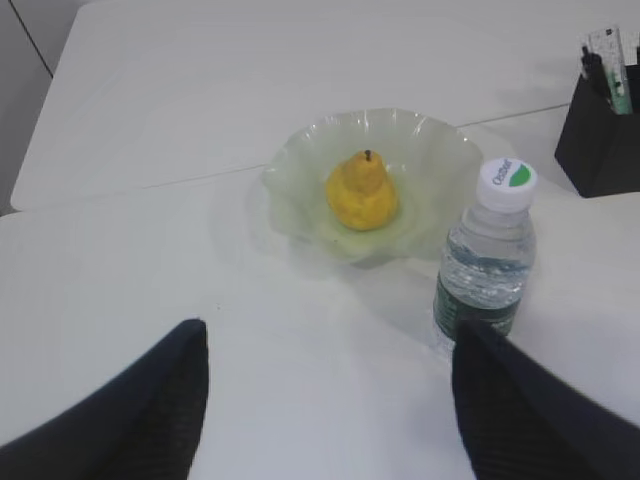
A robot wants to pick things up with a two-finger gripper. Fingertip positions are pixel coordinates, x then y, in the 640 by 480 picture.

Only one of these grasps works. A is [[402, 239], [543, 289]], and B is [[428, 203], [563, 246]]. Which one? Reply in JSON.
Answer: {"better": "B", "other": "misses"}

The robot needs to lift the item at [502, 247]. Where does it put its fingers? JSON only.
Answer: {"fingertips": [[449, 209], [546, 229]]}

